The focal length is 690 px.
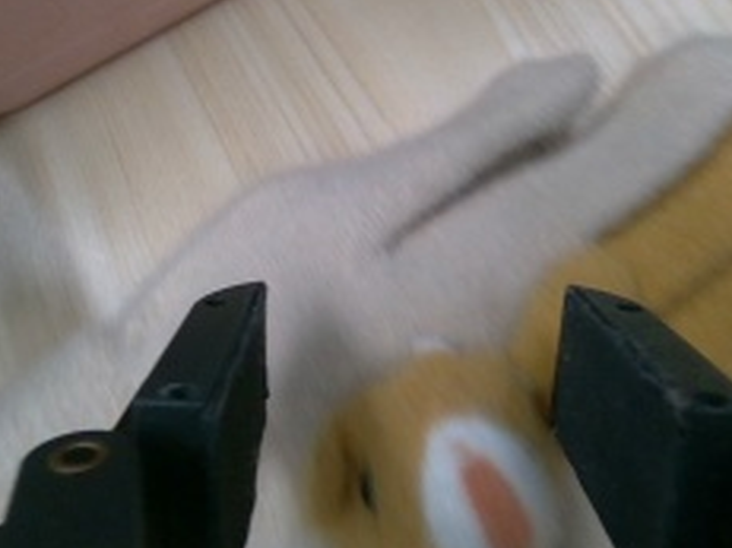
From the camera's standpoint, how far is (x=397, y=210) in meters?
0.156

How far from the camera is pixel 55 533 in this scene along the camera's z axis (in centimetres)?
5.6

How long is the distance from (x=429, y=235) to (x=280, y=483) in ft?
0.204

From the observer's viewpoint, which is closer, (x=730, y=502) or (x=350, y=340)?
(x=730, y=502)

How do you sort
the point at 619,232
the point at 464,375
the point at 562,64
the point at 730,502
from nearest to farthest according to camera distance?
the point at 730,502 < the point at 464,375 < the point at 619,232 < the point at 562,64

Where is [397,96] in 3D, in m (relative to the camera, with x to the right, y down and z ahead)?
(0.008, -0.045, 0.175)

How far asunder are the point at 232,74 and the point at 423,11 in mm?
52

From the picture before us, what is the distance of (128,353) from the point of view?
6.22 inches

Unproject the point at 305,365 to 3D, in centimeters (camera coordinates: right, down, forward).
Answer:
(-1.3, 2.0, 14.7)

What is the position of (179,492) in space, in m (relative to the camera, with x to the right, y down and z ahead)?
(-0.020, 0.023, 0.071)

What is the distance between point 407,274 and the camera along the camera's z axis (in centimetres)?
15.3

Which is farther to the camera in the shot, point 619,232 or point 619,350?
point 619,232

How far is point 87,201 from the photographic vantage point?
17.3 centimetres

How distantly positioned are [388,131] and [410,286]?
44 millimetres

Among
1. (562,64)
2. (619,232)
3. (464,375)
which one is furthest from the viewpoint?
(562,64)

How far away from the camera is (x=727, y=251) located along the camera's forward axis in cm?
14.6

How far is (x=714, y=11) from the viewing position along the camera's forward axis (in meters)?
0.176

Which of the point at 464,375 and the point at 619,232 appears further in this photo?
the point at 619,232

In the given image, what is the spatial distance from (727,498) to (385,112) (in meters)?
0.126

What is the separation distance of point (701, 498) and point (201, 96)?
150 mm

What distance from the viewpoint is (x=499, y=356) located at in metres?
0.129

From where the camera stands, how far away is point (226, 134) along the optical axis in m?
0.176

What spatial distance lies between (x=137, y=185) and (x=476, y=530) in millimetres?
115
